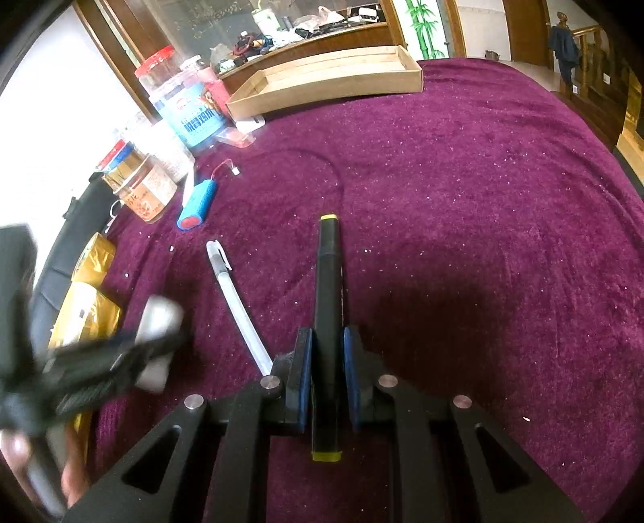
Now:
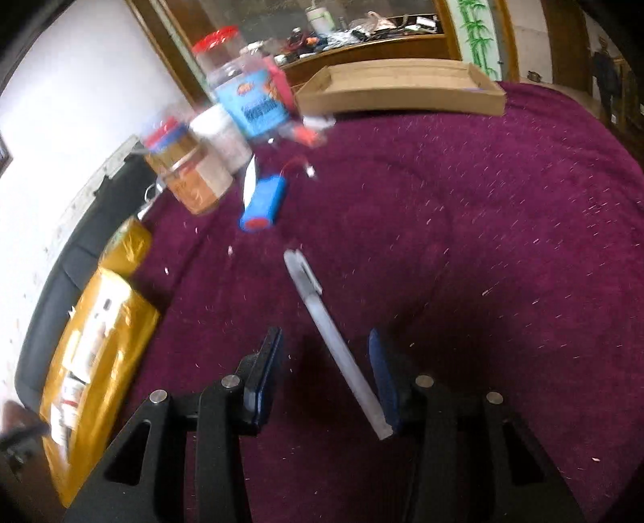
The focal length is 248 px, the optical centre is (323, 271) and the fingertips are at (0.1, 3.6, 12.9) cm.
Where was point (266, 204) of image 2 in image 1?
[197, 205]
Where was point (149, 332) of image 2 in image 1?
[113, 329]
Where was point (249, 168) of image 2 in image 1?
[189, 175]
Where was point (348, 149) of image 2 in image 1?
[270, 144]
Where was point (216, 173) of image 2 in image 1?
[161, 184]
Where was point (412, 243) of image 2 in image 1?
[307, 217]
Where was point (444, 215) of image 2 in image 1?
[339, 188]
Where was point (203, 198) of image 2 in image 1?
[153, 207]
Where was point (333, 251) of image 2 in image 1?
[245, 234]
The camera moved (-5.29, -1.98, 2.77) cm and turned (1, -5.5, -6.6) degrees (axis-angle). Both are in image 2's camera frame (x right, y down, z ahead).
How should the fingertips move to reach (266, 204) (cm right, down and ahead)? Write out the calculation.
Match in image 1: (197, 205)
Lens distortion: too large to triangulate
Estimated depth ≈ 23.0 cm
Right of the camera ≈ -5.6 cm
Down from the camera ≈ -6.4 cm
From the fingertips = (right, down, depth) − fingertips = (-5.6, -6.4, 23.0) − (0.1, 3.6, 12.9) = (-5.7, -10.0, 10.1) cm
Between the fingers? no
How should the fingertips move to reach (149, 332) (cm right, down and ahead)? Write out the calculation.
Match in image 1: (113, 329)
Lens distortion: too large to triangulate
Estimated depth ≈ 19.8 cm
Right of the camera ≈ -17.5 cm
Down from the camera ≈ 6.2 cm
From the fingertips = (right, down, depth) − fingertips = (-17.5, 6.2, 19.8) − (0.1, 3.6, 12.9) = (-17.6, 2.6, 6.9) cm
Between the fingers? no
